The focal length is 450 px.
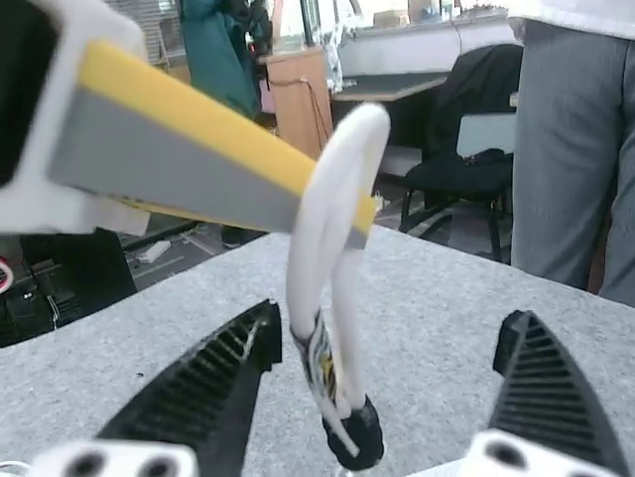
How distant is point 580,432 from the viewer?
80 mm

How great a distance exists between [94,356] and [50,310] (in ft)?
4.13

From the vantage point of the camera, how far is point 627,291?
86.7 centimetres

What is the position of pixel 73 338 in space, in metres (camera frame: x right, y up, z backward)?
(-0.291, -0.129, -0.554)

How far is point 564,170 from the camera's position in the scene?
0.81 m

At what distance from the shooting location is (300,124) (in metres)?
2.04

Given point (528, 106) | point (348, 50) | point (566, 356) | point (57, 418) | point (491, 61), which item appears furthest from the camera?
point (348, 50)

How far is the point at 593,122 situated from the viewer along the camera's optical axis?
74.1 cm

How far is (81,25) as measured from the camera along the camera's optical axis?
2.84 inches

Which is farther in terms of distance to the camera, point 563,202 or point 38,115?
point 563,202

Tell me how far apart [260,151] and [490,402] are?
384mm

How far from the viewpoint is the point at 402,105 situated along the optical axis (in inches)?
87.29

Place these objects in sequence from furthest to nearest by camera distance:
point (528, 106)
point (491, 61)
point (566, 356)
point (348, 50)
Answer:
point (348, 50)
point (491, 61)
point (528, 106)
point (566, 356)

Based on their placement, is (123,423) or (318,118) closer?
(123,423)

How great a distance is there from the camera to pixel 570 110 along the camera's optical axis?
0.75 meters

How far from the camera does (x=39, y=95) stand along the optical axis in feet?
0.24

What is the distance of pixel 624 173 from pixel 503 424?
86.1 centimetres

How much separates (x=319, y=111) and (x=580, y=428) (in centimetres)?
206.5

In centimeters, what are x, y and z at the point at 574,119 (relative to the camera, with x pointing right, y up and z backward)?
(43.9, 18.9, -75.2)

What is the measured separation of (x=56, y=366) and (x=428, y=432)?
0.41m

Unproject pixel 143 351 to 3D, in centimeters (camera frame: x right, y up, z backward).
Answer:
(-19.1, -13.4, -51.3)

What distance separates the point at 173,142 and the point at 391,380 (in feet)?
1.30

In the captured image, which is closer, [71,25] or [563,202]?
[71,25]
